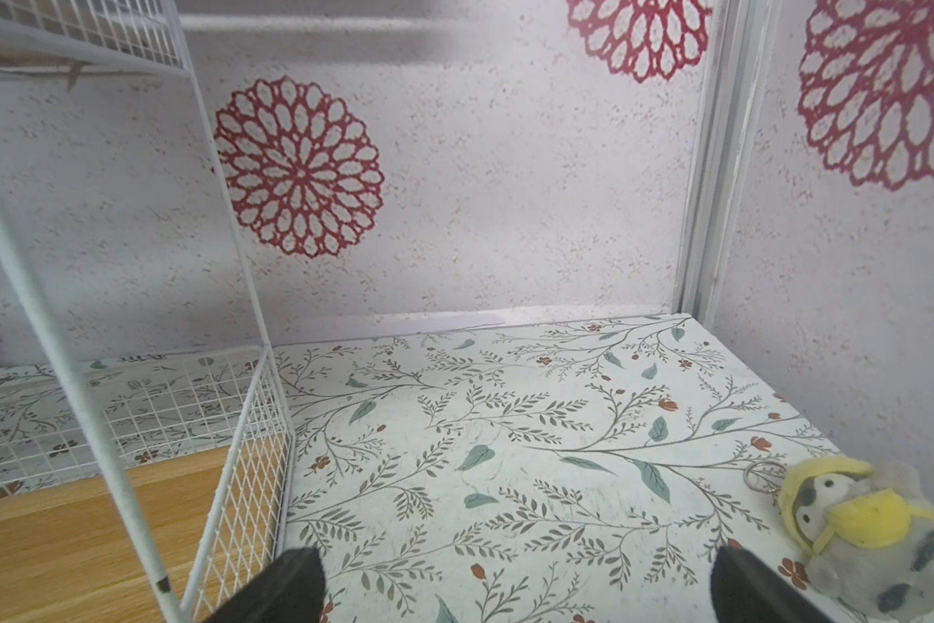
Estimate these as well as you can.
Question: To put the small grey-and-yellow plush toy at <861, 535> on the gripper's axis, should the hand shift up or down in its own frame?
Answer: down

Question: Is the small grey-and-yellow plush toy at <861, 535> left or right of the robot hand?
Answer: right

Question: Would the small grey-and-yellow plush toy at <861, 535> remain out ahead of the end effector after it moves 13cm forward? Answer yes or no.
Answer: no

